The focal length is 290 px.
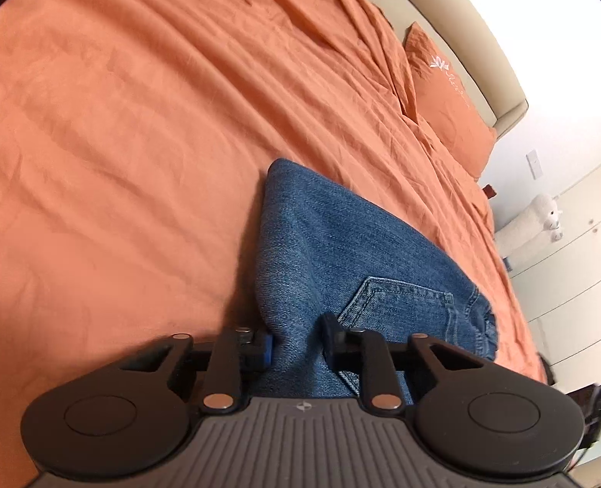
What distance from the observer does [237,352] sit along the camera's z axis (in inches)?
3.34

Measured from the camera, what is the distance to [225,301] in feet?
0.436

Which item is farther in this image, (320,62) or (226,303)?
(320,62)

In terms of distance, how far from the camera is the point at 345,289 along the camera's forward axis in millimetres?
163

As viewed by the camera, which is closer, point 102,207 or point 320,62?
point 102,207

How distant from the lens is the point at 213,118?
7.24 inches

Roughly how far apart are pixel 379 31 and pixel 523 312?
7.307ft

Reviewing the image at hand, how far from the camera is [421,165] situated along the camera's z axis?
0.515 meters

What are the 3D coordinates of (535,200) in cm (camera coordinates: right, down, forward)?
(152.7, -29.6, 137.7)

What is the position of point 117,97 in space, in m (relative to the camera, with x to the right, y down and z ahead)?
(-0.113, -0.091, 0.133)

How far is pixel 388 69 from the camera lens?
2.119 ft

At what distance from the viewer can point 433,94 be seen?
81.7 cm

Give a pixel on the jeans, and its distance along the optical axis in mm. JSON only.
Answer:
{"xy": [339, 239], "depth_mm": 175}

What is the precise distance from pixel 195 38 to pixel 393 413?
0.298 meters

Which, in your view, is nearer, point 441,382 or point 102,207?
point 441,382

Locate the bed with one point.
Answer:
(129,147)

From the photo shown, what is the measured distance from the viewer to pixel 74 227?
0.095 meters

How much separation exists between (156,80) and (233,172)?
0.094m

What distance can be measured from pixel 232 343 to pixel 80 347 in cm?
6.2
